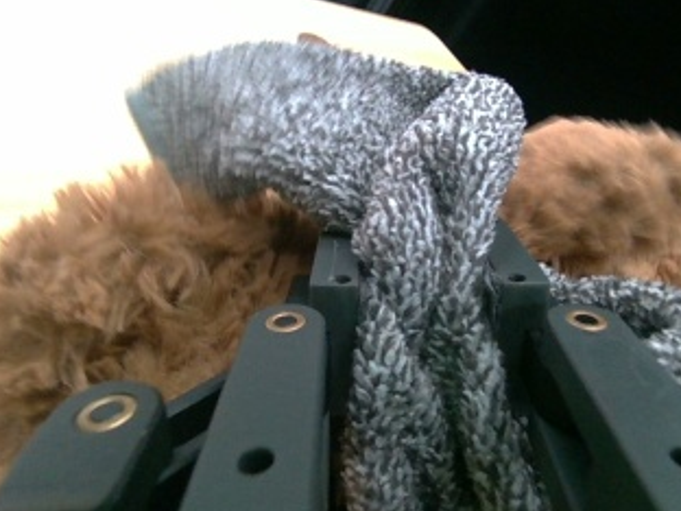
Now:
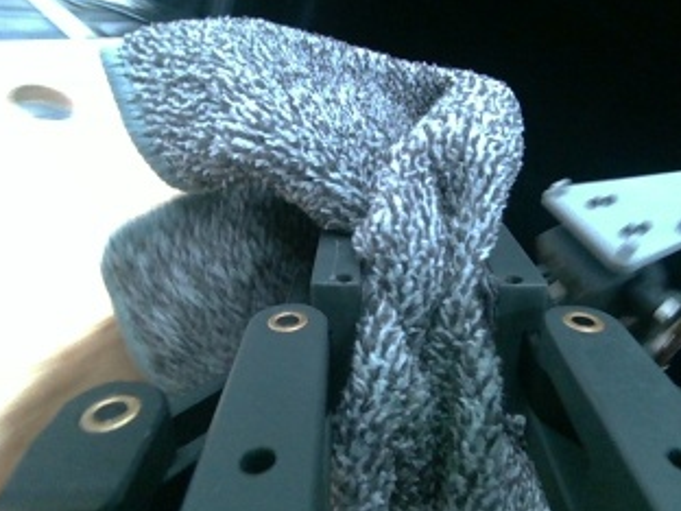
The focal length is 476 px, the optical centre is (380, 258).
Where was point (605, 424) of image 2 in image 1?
on the gripper
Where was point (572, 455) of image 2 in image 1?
on the gripper
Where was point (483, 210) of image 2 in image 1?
moved
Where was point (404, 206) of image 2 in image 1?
moved
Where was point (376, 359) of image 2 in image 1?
moved
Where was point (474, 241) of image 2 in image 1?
moved
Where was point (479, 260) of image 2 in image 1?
moved
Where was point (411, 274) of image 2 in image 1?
moved
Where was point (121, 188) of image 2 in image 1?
hidden
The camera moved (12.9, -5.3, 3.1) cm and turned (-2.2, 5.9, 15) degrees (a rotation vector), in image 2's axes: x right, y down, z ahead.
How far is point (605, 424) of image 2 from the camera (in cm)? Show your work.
Same point in image 1: it moves with the camera, so can't triangulate
Estimated depth ≈ 5.5 cm
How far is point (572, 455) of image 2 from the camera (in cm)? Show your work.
Same point in image 1: it moves with the camera, so can't triangulate
Estimated depth ≈ 6.7 cm
